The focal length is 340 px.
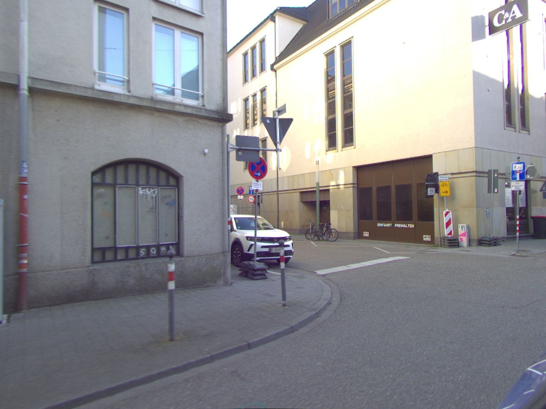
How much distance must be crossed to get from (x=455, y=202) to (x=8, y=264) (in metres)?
15.5

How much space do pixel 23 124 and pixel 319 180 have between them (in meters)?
18.1

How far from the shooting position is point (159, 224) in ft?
22.2

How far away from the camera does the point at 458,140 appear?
14.7 m

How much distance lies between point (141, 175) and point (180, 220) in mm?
1171

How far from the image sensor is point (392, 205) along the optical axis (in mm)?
17843

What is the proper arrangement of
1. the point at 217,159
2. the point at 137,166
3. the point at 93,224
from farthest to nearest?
the point at 217,159
the point at 137,166
the point at 93,224

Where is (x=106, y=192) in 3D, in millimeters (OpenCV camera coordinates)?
(-3084, -218, 6205)

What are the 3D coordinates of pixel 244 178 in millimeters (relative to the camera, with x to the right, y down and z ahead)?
(-2523, -2233, 29842)

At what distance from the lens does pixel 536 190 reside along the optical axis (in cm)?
1673

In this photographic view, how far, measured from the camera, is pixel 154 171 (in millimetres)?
6785

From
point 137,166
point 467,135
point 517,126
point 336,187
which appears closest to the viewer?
point 137,166

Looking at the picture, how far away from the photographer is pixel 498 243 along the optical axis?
13942mm

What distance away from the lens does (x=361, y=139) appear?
62.6ft

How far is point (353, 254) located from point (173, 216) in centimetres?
714

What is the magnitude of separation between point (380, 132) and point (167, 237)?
1429 centimetres

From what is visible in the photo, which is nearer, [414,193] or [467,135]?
[467,135]

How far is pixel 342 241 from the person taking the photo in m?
17.8

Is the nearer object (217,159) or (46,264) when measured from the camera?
(46,264)

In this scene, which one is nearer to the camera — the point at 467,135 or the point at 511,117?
the point at 467,135

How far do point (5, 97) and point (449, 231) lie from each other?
15.2m

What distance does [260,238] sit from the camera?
972 centimetres

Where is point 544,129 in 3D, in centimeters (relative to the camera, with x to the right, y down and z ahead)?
(1358, -363, 1723)
